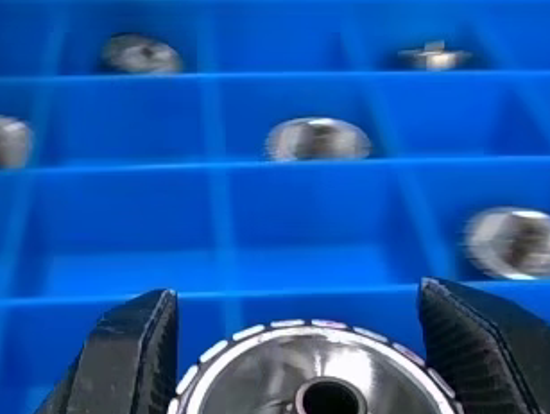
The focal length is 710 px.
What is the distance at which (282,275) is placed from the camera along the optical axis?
22.0cm

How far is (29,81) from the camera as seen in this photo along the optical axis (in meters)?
0.23

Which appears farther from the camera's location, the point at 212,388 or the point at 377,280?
the point at 377,280

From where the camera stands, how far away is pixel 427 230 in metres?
0.21

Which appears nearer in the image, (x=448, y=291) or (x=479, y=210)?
(x=448, y=291)

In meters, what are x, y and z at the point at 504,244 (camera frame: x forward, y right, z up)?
(0.211, 0.066, -0.011)

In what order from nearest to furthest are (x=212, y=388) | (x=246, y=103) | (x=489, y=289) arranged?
(x=212, y=388) → (x=489, y=289) → (x=246, y=103)

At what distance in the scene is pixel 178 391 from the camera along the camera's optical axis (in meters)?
0.08

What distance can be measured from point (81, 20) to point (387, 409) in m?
0.23

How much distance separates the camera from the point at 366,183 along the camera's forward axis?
0.22 m

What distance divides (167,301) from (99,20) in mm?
204

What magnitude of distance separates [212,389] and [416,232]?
0.14 m

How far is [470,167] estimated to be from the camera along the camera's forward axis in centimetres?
22.3

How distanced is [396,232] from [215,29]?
116 millimetres

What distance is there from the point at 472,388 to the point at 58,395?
46 millimetres

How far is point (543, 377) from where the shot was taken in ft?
0.24

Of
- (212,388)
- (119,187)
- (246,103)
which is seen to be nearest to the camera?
(212,388)

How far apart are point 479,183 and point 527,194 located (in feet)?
0.05

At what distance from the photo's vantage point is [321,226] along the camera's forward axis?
225 mm

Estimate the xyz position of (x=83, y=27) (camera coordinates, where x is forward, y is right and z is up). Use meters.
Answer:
(0.272, -0.074, 0.069)

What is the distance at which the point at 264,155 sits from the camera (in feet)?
0.85

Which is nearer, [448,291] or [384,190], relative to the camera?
[448,291]

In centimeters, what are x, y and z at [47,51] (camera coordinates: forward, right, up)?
(26.5, -8.6, 5.9)
